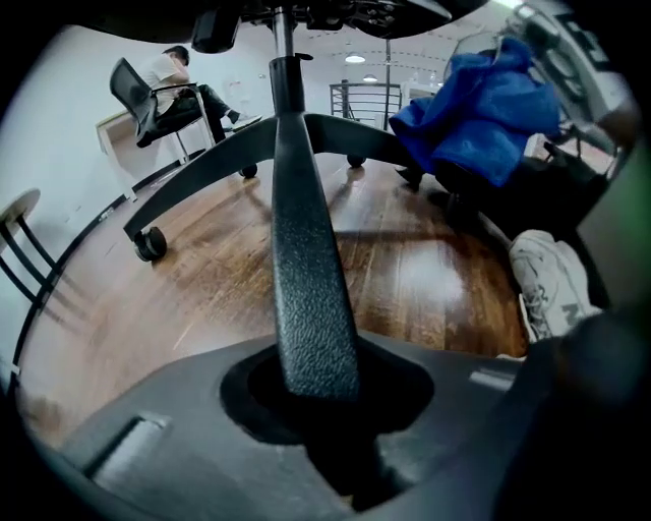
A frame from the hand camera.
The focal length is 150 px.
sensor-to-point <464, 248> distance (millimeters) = 198
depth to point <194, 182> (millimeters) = 192
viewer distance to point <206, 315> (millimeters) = 149
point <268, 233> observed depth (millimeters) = 242
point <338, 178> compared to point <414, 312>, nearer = point <414, 312>
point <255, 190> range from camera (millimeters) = 368
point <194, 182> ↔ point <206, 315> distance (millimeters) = 209
